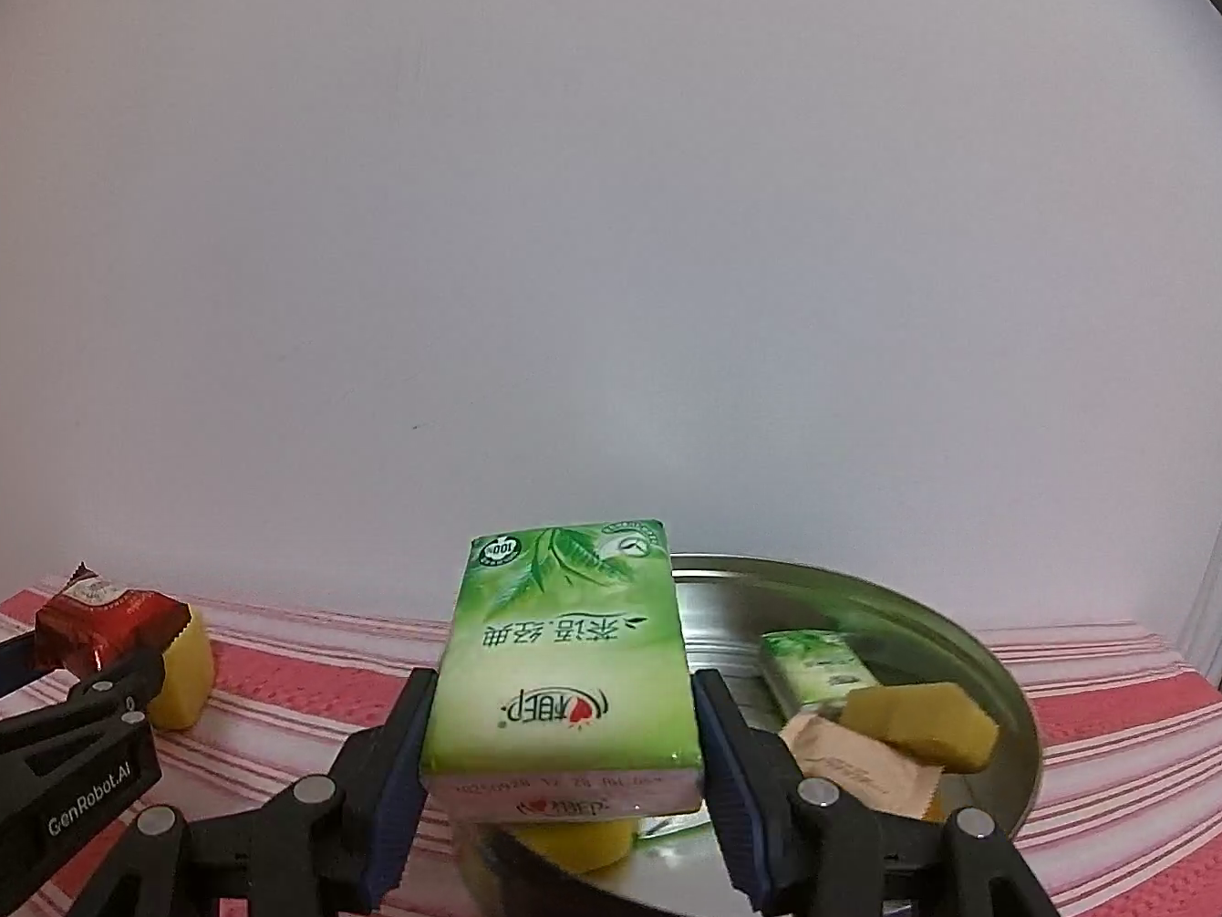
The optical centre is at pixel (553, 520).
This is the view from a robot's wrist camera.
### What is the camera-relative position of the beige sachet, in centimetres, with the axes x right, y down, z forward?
(11.9, 8.9, 18.7)

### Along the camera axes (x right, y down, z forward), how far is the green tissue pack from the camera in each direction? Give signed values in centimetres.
(0.1, 2.6, 10.6)

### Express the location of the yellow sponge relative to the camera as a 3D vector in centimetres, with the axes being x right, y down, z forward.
(15.1, 7.4, 18.5)

